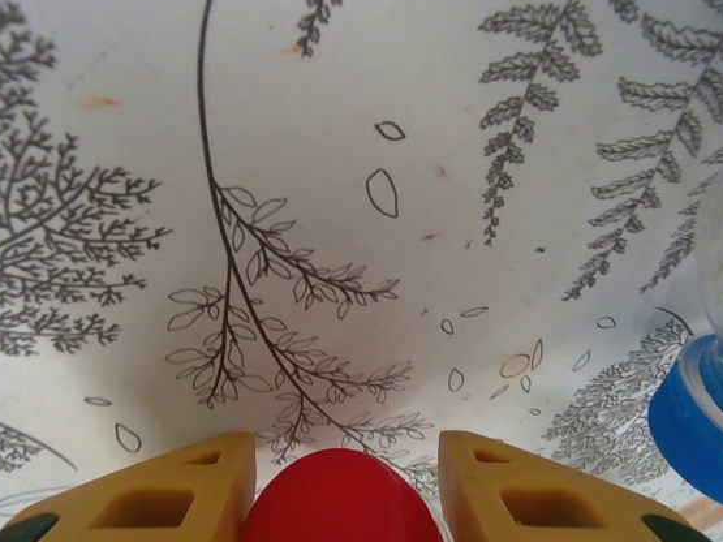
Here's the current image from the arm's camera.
<question>which of point <141, 508> and the blue-capped bottle at <706, 414> does the camera see from farther away</question>
<answer>the blue-capped bottle at <706, 414></answer>
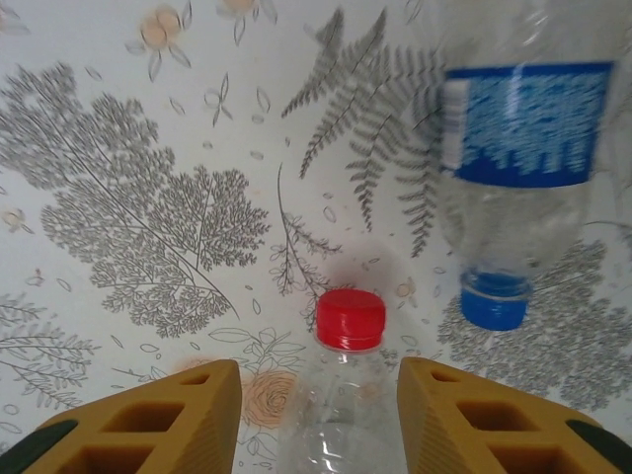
<question>which of point <185, 22> and point <200, 209> does the camera see from farther away</question>
<answer>point <200, 209></answer>
